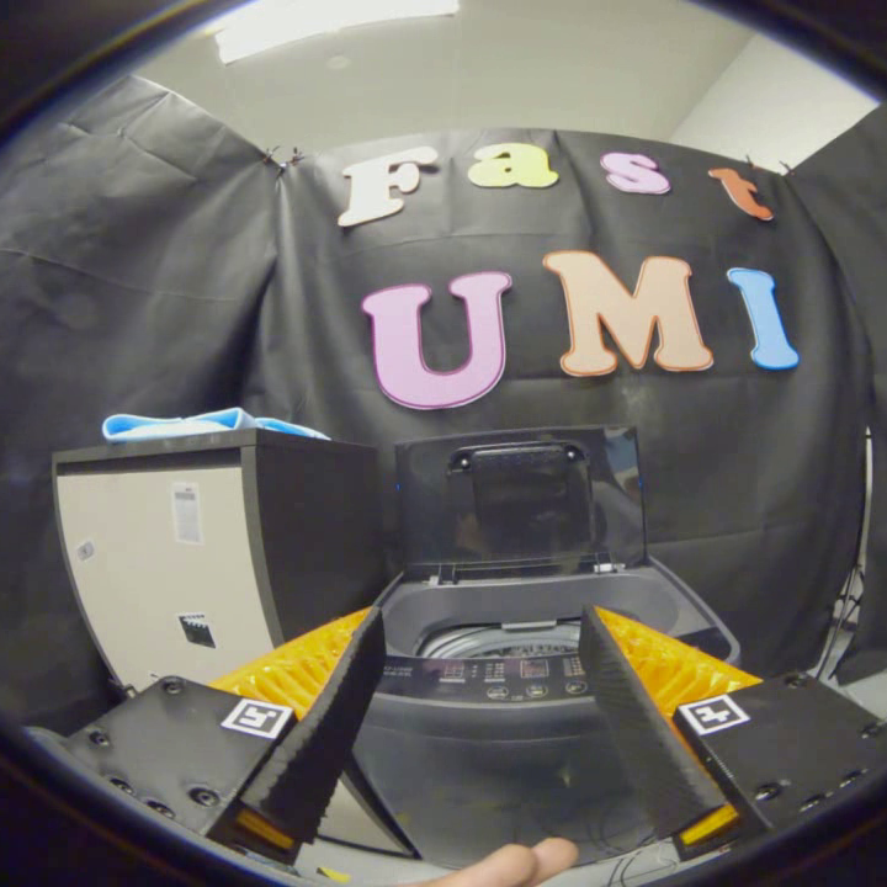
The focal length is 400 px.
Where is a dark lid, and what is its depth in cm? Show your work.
Position in the image: (516, 497)
Edge pixels: (400, 508), (641, 496)
Apparent size = sqrt((641 - 400)^2 + (508 - 496)^2) = 241 px
Actual size: about 35.3 cm
Distance from the camera = focal length * actual size / apparent size = 400 * 35.3 / 241 = 58.6 cm
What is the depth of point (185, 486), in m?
0.283
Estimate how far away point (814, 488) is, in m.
0.750
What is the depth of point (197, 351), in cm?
64.0
